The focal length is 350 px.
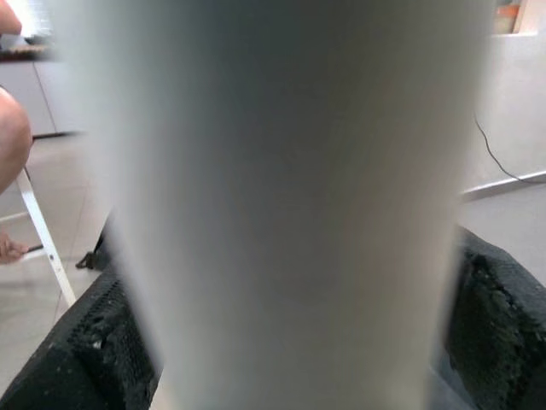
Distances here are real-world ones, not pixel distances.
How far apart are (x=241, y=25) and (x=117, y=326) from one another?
0.174ft

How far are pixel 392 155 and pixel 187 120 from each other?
0.027 m

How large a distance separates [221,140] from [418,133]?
0.025 metres

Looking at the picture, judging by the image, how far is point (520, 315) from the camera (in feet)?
0.184

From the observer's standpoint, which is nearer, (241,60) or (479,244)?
(241,60)

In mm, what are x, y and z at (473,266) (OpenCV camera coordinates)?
(35, 11, 61)

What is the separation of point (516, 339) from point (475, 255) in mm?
15

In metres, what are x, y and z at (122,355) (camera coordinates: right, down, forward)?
(-0.028, 0.028, 0.062)

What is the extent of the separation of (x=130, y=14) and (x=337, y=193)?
1.25 inches

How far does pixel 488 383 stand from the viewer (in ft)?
0.209

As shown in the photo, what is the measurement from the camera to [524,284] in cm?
6.0

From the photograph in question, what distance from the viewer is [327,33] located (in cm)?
3.8

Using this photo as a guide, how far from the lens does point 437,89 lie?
40 mm

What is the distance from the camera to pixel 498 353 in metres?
0.061

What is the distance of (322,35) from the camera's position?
38 millimetres

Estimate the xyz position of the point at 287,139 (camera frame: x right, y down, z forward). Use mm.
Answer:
(2, -8, 43)

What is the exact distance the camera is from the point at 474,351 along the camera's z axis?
0.221 feet

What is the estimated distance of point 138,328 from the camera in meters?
0.064

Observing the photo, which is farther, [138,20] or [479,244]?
[479,244]
